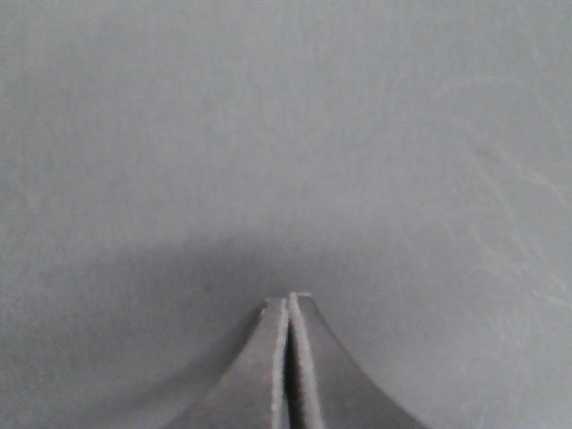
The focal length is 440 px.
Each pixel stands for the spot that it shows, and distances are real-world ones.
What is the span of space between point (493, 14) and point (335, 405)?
12.2 cm

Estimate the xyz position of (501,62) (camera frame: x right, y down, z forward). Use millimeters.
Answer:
(63, -42, 131)

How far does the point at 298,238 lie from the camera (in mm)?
116

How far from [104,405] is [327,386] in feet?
0.204

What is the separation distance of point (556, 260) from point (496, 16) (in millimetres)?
74

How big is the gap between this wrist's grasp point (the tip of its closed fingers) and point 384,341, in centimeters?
2.7

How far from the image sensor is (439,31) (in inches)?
5.02

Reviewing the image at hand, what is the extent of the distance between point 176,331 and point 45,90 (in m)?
0.067

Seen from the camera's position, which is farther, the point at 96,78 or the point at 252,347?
the point at 96,78

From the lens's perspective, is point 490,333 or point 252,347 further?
point 490,333

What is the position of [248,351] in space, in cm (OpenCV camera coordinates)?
(-0.8, 2.8, 8.5)

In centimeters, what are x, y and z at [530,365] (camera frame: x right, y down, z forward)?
(6.8, 4.5, 12.4)

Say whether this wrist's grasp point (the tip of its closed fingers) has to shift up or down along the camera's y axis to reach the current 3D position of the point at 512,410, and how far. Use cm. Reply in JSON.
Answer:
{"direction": "down", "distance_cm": 2.6}

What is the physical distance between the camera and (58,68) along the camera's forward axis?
10.8cm

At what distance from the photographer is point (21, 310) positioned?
104 mm

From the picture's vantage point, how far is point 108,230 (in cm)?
10.7

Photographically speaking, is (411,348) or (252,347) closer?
(252,347)

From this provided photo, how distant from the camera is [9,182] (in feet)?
0.344

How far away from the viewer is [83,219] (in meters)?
0.107

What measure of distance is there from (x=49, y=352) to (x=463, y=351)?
10.8cm

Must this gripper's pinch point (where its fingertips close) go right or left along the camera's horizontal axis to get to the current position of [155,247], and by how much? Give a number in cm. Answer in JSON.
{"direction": "left", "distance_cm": 3.4}

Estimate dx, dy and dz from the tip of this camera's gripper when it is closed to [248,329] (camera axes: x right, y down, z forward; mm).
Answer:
(-11, 1, -3)

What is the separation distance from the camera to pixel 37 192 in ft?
0.346

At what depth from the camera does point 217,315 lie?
112 mm

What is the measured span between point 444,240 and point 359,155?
0.113 ft
